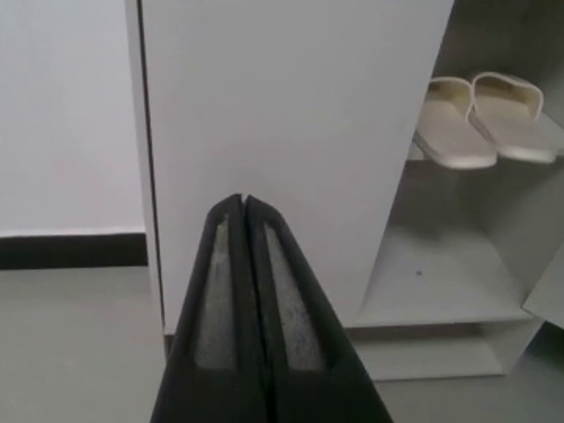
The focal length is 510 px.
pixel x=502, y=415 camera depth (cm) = 69.0
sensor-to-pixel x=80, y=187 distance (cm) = 67.4
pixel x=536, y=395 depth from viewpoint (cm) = 71.9
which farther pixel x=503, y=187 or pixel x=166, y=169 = pixel x=503, y=187
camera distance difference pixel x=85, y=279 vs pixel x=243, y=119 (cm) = 32.3
